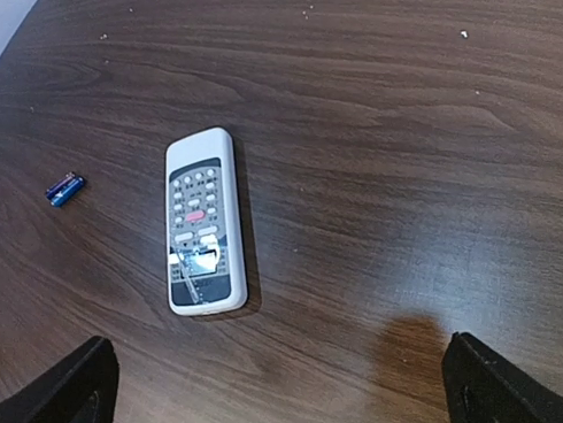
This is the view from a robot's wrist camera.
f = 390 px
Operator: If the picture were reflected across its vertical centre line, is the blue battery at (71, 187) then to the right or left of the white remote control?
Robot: right
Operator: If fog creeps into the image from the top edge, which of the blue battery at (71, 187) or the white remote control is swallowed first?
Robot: the blue battery
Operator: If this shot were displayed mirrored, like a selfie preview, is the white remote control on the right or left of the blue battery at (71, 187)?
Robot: left
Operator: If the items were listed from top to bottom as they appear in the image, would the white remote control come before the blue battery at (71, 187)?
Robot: no
